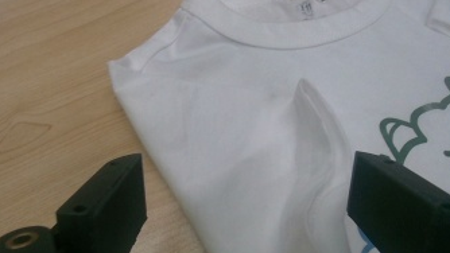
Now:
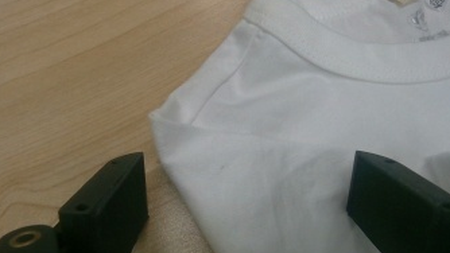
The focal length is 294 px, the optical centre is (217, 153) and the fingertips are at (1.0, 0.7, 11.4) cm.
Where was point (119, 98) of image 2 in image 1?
[91, 57]
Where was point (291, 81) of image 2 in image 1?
[209, 47]
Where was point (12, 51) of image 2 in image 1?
[21, 30]
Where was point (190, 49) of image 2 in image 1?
[144, 28]
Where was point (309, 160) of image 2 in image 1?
[213, 94]
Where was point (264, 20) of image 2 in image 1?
[192, 7]
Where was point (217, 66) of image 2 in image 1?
[160, 38]
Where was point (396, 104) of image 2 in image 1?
[280, 62]
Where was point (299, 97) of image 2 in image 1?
[213, 57]
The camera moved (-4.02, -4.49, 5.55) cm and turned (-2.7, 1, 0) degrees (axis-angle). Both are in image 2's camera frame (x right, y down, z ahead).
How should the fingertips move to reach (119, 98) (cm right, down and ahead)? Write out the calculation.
In image 1: (91, 57)
Lens distortion: small
Without the rotation = (91, 57) rotated by (2.7, -1, 0) degrees = (83, 41)
Disparity in y = 41 − 98 = -57 px
Pixels from centre = 41 − 153 = -112 px
Depth = (focal length × move down − pixels from centre × move ahead) / disparity = (294 × (-4.49) − (-112) × 5.55) / (-57) = (-1320.06 − (-621.6)) / (-57) = -698.46 / (-57) = 12.3 cm
Right of the camera = (x − centre x) × depth / focal length = (119 − 217) × 12.3 / 294 = -4.1 cm
Down from the camera = (y − centre y) × depth / focal length = (98 − 153) × 12.3 / 294 = -2.3 cm
From the fingertips = (right, down, depth) − fingertips = (-4.1, -2.3, 12.3) − (1.0, 0.7, 11.4) = (-5.1, -3.0, 0.9) cm
Between the fingers? no
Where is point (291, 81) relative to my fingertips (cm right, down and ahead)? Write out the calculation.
In image 1: (209, 47)
Lens distortion: small
Without the rotation = (209, 47) rotated by (2.7, -1, 0) degrees = (204, 31)
Disparity in x = 204 − 291 = -87 px
Pixels from centre = 204 − 217 = -13 px
Depth = (focal length × move right − pixels from centre × move ahead) / disparity = (294 × (-4.02) − (-13) × 5.55) / (-87) = (-1181.88 − (-72.15)) / (-87) = -1109.73 / (-87) = 12.8 cm
Right of the camera = (x − centre x) × depth / focal length = (291 − 217) × 12.8 / 294 = 3.2 cm
Down from the camera = (y − centre y) × depth / focal length = (81 − 153) × 12.8 / 294 = -3.1 cm
From the fingertips = (right, down, depth) − fingertips = (3.2, -3.1, 12.8) − (1.0, 0.7, 11.4) = (2.2, -3.8, 1.4) cm
Between the fingers? no
